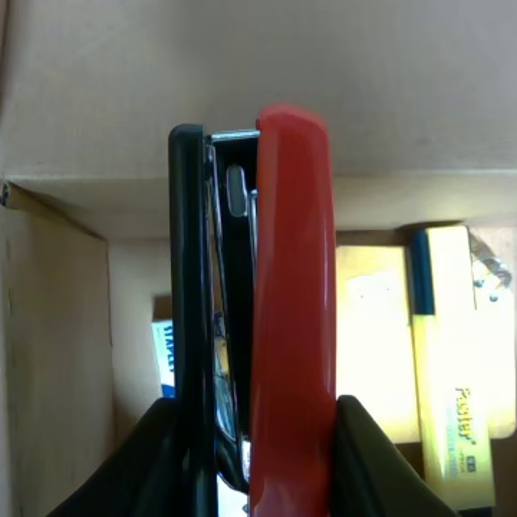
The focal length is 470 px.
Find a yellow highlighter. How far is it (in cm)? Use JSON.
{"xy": [447, 332], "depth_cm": 17.5}
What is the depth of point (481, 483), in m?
0.173
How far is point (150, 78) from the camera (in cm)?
9.7
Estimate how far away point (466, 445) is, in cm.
17.3
